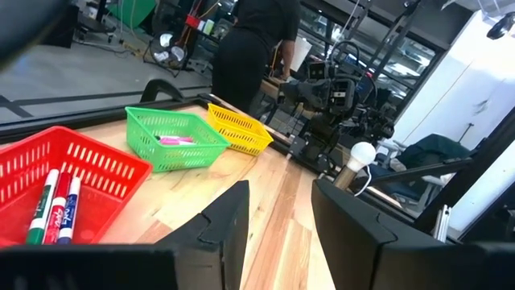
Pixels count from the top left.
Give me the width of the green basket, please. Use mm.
162
